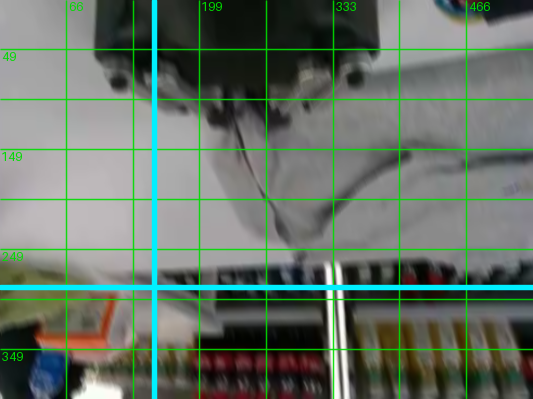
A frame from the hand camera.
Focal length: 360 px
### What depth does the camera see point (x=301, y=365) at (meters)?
1.140

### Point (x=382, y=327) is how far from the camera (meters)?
1.130

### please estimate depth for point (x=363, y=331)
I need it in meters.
1.131

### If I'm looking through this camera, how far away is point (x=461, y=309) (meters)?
1.081

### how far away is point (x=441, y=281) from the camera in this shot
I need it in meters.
1.151

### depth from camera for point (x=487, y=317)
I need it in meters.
1.062

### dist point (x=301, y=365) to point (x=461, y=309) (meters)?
0.511

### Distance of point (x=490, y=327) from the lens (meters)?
1.072

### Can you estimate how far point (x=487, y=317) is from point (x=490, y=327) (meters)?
0.038

